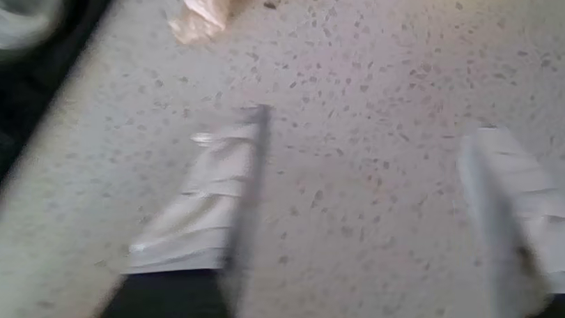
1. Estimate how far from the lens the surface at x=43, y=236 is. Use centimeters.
Approximately 21.6 centimeters
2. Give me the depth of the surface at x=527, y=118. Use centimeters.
Approximately 20.7 centimeters
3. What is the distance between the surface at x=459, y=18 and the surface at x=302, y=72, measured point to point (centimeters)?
Approximately 8.7 centimeters
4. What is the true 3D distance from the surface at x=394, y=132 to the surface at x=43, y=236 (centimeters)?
Approximately 16.9 centimeters
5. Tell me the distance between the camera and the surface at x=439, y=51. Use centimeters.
Approximately 22.0 centimeters
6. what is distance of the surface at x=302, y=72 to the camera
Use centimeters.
Approximately 22.6 centimeters
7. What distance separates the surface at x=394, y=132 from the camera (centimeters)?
Approximately 21.2 centimeters
